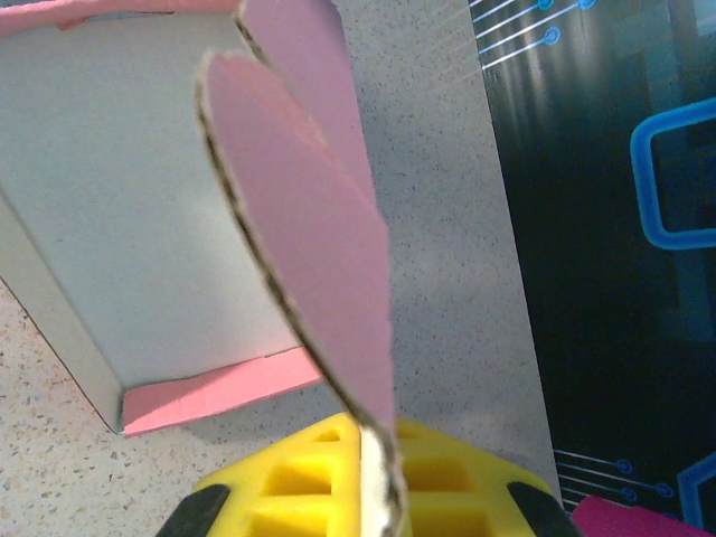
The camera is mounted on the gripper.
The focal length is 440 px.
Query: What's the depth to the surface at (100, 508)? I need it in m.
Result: 0.247
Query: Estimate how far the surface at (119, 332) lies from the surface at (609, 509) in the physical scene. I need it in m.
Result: 0.349
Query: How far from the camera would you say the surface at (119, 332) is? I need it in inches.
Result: 9.2
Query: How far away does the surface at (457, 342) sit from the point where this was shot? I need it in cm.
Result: 46.5
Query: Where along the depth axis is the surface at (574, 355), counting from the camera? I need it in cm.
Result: 53.4
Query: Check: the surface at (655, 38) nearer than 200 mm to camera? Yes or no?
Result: no
